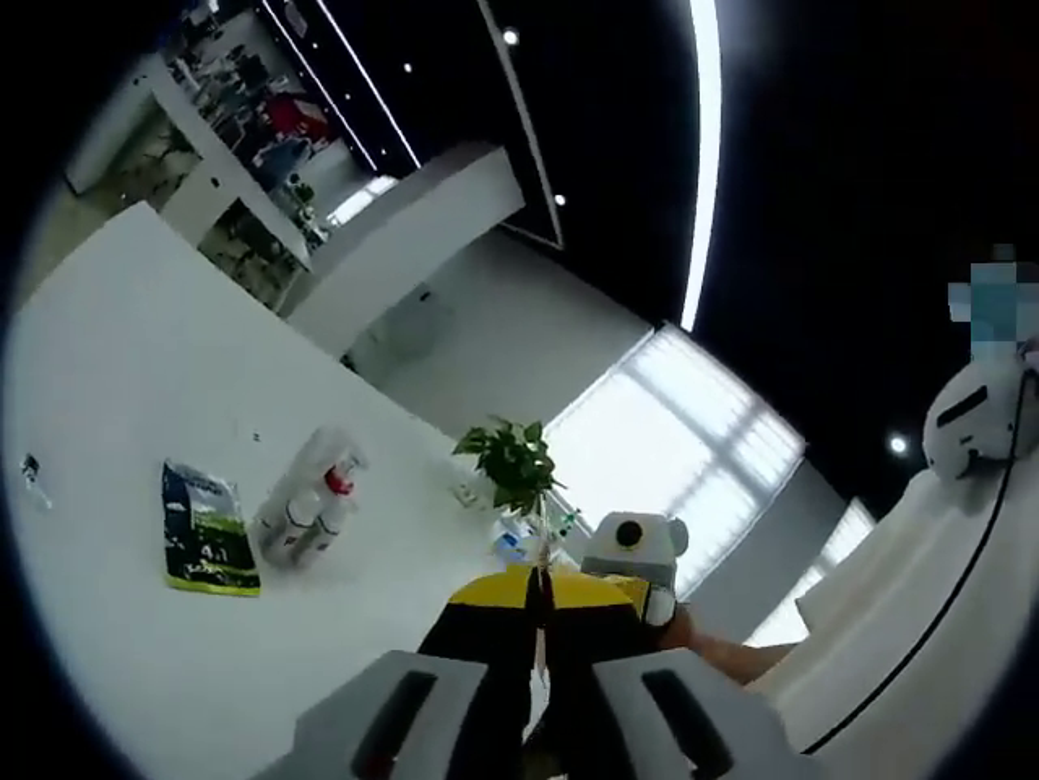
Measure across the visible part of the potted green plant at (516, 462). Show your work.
True size ≈ 31.4 cm
Edge pixels: (490, 428), (543, 498)
Size in pixels = √((543 − 490)² + (498 − 428)²) = 88 px
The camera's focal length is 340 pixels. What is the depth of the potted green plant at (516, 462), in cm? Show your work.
Depth = focal length × true size ÷ size in pixels = 340 × 31.4 ÷ 88 = 121.3 cm
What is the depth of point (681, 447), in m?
2.450
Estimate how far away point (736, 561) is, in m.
2.040
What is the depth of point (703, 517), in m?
2.225
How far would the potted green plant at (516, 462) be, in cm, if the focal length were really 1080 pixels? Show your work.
Depth = focal length × true size ÷ size in pixels = 1080 × 31.4 ÷ 88 = 385.4 cm
